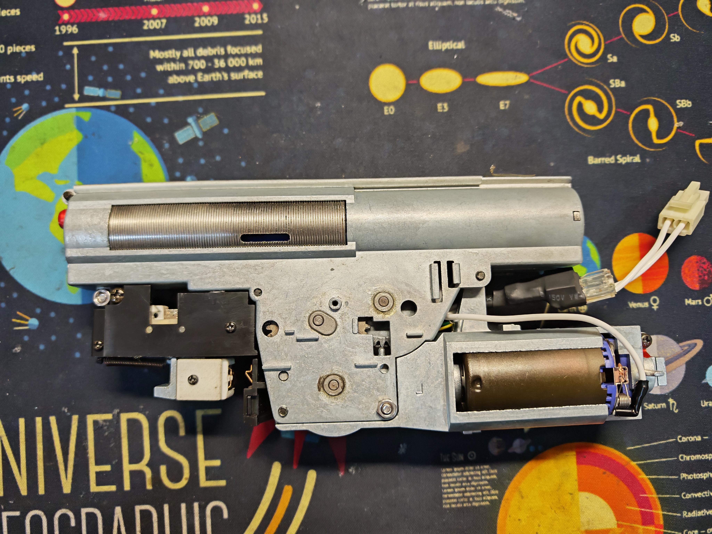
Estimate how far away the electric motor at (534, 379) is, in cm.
15.6
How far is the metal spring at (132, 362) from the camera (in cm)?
15.6
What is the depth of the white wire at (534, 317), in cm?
14.6
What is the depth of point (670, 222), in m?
0.158
